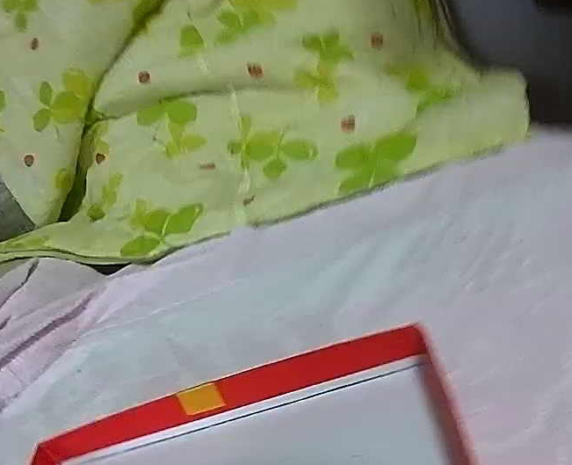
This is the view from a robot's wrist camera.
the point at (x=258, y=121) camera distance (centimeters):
70.0
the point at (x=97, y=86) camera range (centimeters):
75.7
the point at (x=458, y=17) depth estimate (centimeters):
83.9
